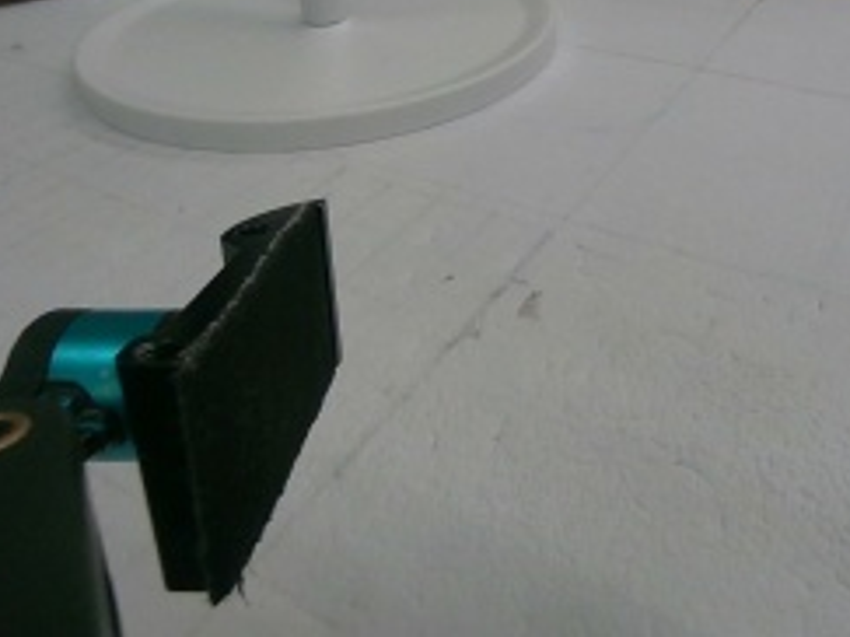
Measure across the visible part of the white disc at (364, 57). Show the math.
Physical span ≈ 19.3 cm
Opposite edges: (78, 57), (547, 57)
Span in pixels = 547 - 78 = 469 px
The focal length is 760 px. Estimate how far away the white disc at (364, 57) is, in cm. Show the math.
Distance from the camera = focal length × physical span / span in pixels = 760 × 19.3 / 469 = 31.3 cm
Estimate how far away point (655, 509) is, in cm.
14.8
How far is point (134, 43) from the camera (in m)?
0.323
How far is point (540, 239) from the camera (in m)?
0.222
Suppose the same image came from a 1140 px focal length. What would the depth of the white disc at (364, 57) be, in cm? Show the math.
Distance from the camera = focal length × physical span / span in pixels = 1140 × 19.3 / 469 = 46.9 cm
